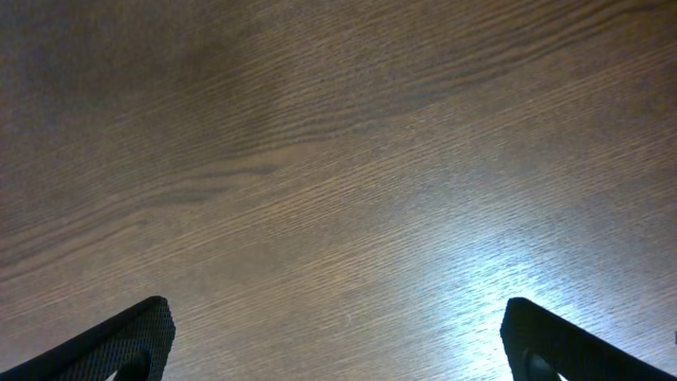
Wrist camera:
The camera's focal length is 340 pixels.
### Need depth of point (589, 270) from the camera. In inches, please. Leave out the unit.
9.5

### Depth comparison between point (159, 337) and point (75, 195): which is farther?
point (75, 195)

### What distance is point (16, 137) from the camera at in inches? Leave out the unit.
9.2

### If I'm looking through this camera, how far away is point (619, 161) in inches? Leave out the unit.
9.2

